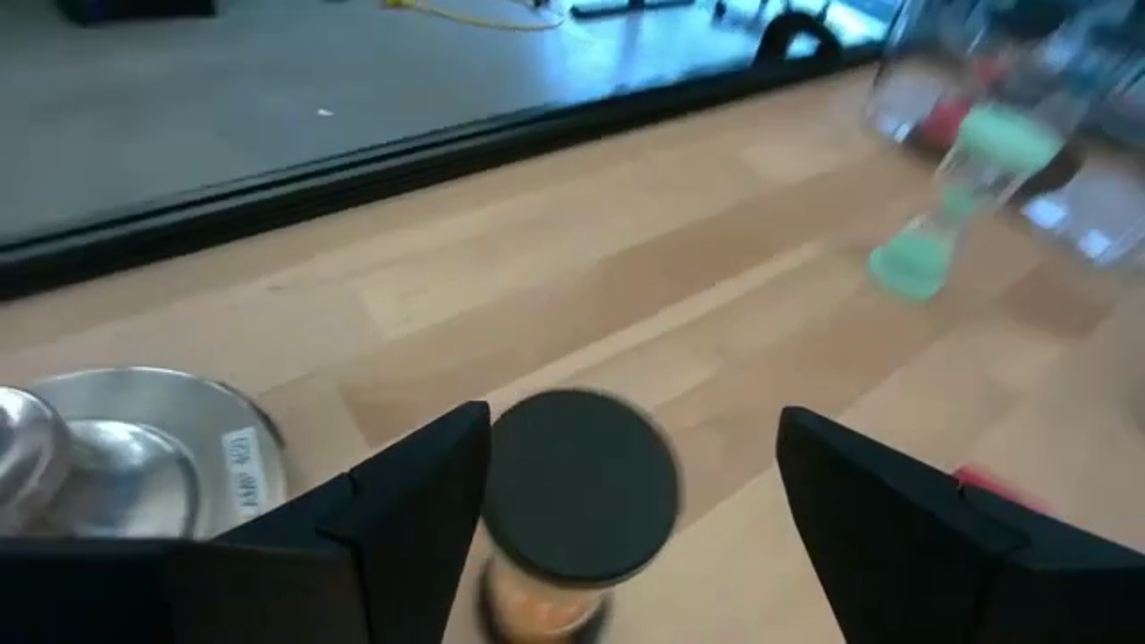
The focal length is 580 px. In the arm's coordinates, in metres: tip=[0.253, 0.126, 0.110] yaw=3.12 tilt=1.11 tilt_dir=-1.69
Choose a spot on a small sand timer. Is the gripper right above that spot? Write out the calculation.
Small sand timer: pixel (582, 491)
Where the gripper would land: (604, 490)
Gap right in the picture ≈ -0.005 m
Gap up in the picture ≈ -0.001 m
Picture right, in the arm's axes = (cos(yaw), sin(yaw)) = (cos(3.12), sin(3.12)) = (-1.000, 0.022)
Picture up, in the arm's axes = (-sin(yaw), cos(yaw)) = (-0.022, -1.000)
Move = gap right * picture right + gap up * picture up = -0.005 * (-1.000, 0.022) + (-0.001) * (-0.022, -1.000) = (0.005, 0.001) m
Target = tip + move = (0.253, 0.126) + (0.005, 0.001) = (0.258, 0.127) m
Length of the move = sqrt(0.005^2 + 0.001^2) = 0.005 m
Lined up (within 0.02 m)? 0.005 < 0.02, so yes
